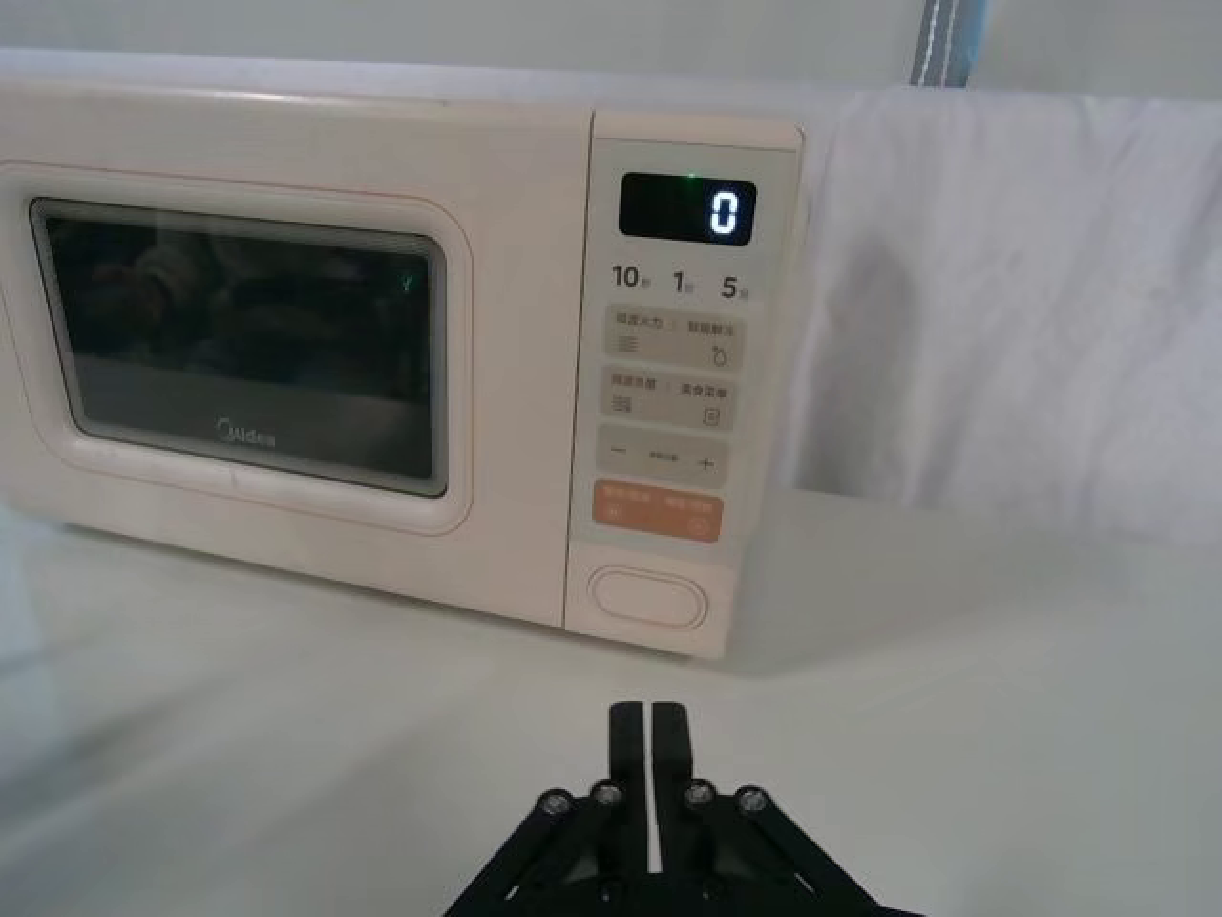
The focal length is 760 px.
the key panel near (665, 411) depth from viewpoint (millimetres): 321
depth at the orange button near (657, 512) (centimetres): 34.0
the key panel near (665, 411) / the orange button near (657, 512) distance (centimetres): 4.8
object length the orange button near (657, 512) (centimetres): 5.8
